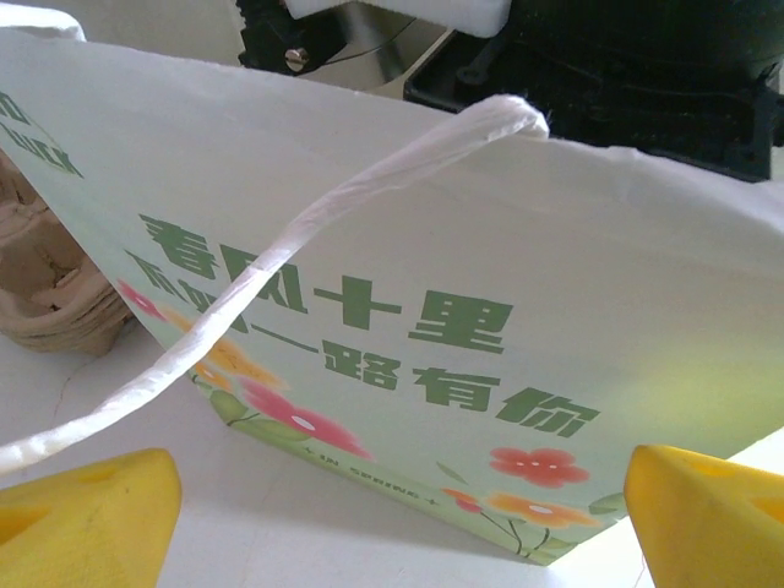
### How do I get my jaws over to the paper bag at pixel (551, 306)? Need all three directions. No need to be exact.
0.03 meters to the right, 0.03 meters up, 0.01 meters forward

